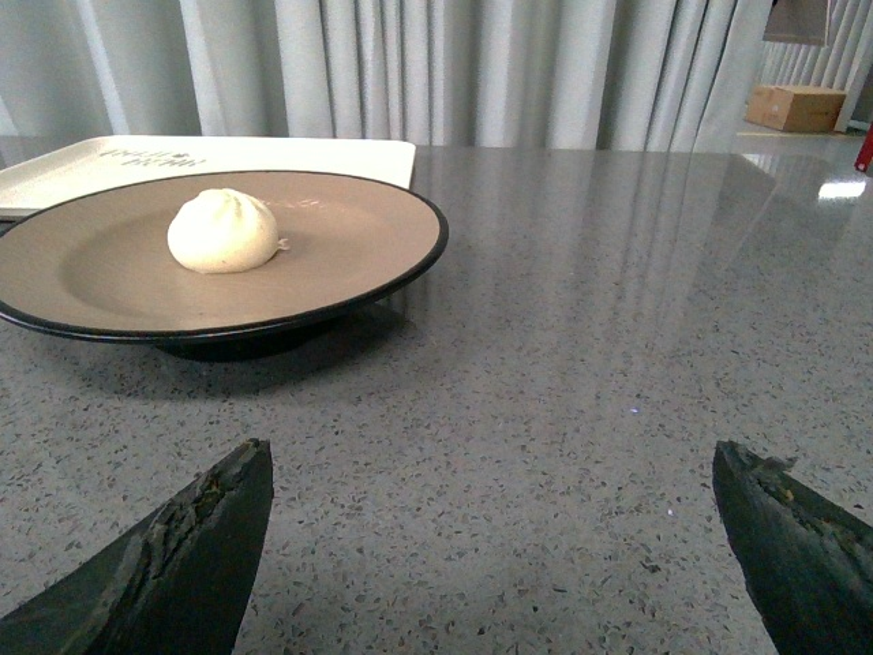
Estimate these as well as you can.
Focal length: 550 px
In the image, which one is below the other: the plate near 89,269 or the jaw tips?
the jaw tips
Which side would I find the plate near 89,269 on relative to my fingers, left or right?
left
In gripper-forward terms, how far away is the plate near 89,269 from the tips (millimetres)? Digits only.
171
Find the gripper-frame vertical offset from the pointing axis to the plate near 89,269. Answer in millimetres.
36 down
